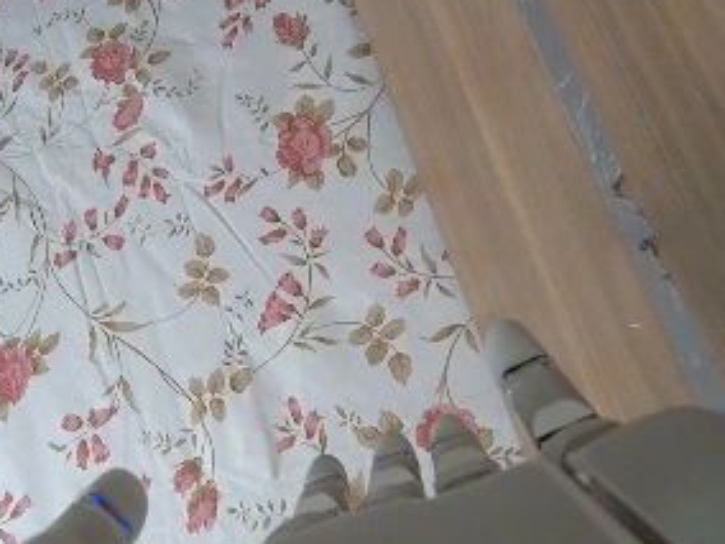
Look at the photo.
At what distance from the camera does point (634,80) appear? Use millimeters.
Roughly 226 millimeters.
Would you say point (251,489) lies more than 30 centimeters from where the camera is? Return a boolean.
True
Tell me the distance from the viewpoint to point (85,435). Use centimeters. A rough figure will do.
Roughly 47 centimeters.
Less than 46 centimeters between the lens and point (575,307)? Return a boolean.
True
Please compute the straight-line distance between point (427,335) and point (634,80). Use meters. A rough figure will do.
Roughly 0.30 meters.
